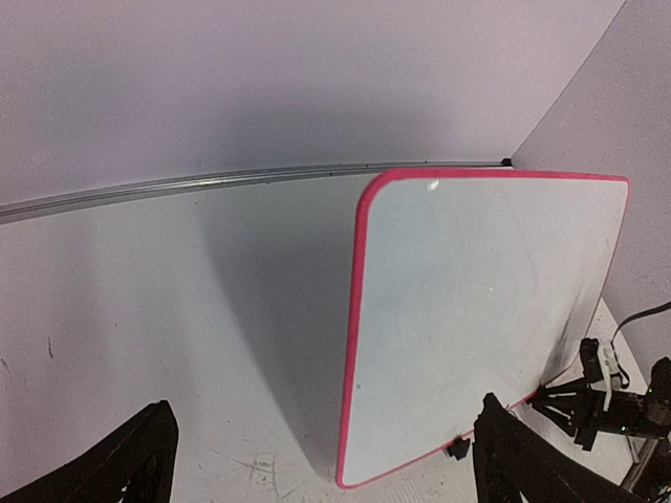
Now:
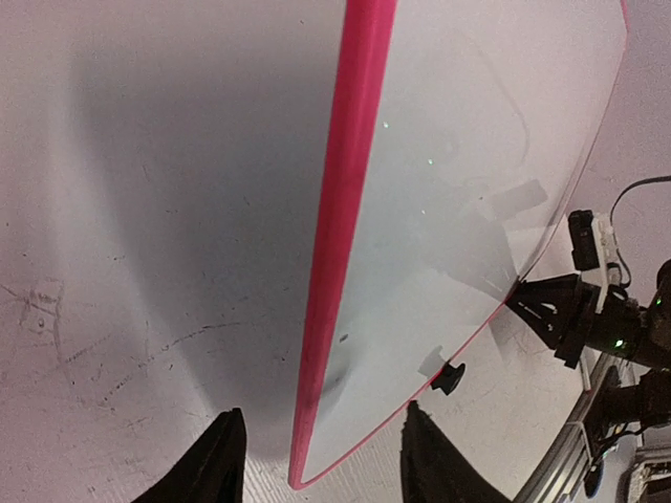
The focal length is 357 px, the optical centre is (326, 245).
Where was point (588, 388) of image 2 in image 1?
[637, 461]
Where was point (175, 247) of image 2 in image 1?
[340, 424]
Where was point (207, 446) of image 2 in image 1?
on the gripper
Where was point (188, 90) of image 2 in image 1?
[325, 310]
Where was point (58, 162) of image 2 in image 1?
[253, 377]
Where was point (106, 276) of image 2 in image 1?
[301, 447]
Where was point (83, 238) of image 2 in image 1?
[282, 426]
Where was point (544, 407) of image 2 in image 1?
hidden
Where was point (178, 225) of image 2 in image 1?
[339, 410]
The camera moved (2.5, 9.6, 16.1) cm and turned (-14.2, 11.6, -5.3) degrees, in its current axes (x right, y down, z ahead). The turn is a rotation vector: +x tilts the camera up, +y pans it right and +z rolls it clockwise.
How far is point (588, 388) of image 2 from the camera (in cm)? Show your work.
In image 1: (637, 461)
Lens distortion: too large to triangulate
Depth ≈ 43.3 cm
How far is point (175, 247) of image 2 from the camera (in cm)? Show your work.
In image 1: (340, 424)
Lens distortion: too large to triangulate
Depth ≈ 21.8 cm
